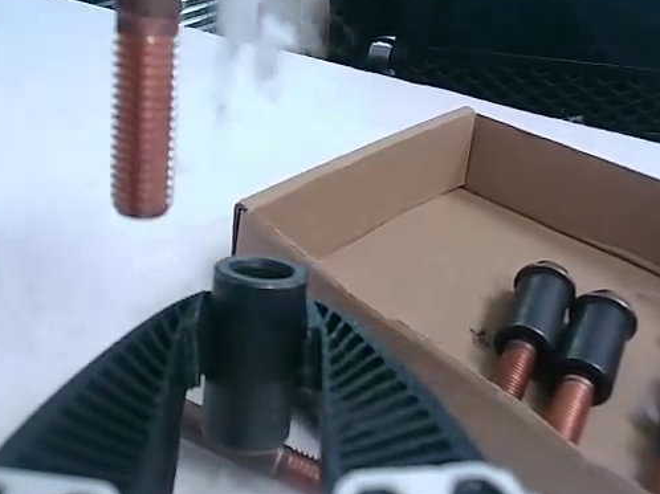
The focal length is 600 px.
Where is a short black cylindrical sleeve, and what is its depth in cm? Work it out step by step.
Position in the image: (255, 354)
Edge pixels: (240, 454), (264, 257)
Apparent size = √((264 - 240)² + (454 - 257)²) = 198 px
Physical size ≈ 4.2 cm
Depth = focal length × physical size / apparent size = 600 × 4.2 / 198 = 12.7 cm
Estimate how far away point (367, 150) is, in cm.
26.3
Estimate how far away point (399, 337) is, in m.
0.177
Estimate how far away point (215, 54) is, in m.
0.511
